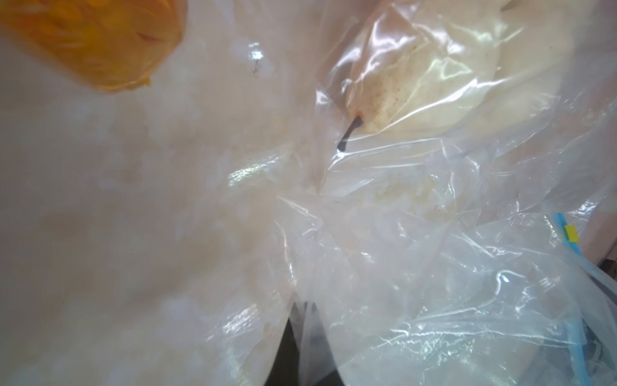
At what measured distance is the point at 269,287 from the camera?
13.8 cm

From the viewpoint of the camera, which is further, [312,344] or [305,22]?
[305,22]

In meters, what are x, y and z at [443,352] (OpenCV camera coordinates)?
(0.127, 0.140, 0.198)

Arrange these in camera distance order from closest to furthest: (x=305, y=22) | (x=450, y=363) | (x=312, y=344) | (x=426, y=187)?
(x=312, y=344) < (x=305, y=22) < (x=426, y=187) < (x=450, y=363)

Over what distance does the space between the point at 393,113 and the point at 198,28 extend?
10.8 centimetres

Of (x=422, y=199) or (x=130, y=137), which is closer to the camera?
(x=130, y=137)

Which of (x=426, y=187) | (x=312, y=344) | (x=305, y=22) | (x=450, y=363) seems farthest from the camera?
(x=450, y=363)

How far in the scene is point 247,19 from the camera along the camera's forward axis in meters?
0.122

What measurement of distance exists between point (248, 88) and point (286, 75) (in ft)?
0.080

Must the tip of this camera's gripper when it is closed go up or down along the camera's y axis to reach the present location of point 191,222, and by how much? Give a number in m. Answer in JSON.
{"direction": "up", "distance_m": 0.033}

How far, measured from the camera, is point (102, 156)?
0.103m

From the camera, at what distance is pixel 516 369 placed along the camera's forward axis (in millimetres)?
243

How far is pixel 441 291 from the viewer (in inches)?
7.40

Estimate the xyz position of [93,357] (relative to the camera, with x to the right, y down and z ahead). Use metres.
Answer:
(-0.104, 0.078, 0.106)

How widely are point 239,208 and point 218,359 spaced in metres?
0.085

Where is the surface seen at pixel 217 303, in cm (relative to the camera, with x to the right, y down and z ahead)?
(-5.1, 6.3, 12.7)

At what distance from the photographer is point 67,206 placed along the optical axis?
0.324 ft

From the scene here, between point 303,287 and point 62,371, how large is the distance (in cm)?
12.3

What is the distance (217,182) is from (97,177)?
0.053m

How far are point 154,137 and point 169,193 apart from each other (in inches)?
1.08

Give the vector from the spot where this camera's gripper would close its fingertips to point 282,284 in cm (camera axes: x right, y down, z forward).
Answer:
(-1.4, 0.8, 4.6)

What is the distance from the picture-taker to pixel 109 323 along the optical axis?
0.107m

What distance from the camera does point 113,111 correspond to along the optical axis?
103 mm

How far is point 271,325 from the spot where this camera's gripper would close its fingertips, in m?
0.060

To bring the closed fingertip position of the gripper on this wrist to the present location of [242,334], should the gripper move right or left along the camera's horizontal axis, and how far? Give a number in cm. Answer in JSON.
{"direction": "left", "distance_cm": 3.9}

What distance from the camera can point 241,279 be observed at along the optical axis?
13.1 centimetres

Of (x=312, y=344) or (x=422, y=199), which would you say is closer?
(x=312, y=344)
